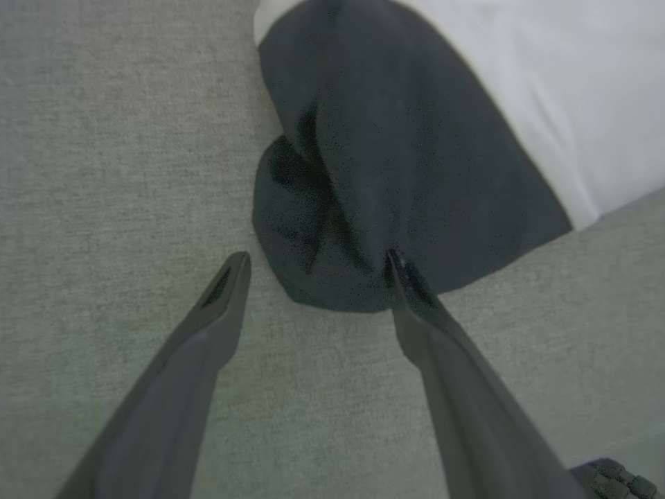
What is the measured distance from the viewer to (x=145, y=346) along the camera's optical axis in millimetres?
108

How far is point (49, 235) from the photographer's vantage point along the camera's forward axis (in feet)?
0.329

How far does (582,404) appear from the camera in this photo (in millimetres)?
154

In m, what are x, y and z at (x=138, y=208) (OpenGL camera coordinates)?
(-0.065, 0.014, -0.108)

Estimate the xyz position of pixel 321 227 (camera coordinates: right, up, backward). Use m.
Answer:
(-0.004, 0.008, -0.118)

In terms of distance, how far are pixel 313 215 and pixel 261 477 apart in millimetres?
96

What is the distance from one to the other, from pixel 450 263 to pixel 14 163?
155mm

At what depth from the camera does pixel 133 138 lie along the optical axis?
108mm

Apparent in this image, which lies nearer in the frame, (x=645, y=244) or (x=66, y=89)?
(x=66, y=89)

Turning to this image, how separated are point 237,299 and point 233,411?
5.1 cm

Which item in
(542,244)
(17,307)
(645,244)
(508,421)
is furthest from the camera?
(645,244)

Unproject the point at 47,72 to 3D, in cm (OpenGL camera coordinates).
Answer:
(-9.7, 6.0, -10.3)

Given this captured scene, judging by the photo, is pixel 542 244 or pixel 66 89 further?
pixel 542 244

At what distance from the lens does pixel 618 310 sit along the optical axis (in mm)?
158

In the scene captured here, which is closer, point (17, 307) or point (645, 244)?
point (17, 307)

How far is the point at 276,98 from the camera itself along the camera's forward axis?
11.3 cm

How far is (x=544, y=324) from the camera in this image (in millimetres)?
148

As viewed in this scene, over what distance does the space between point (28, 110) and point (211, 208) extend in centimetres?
6.9

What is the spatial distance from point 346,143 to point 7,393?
0.133 meters

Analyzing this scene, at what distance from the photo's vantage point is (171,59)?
11.3 centimetres

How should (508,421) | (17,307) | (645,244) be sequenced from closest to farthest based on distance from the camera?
(508,421)
(17,307)
(645,244)

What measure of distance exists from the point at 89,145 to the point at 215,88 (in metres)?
0.047

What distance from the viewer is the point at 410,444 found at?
135 millimetres
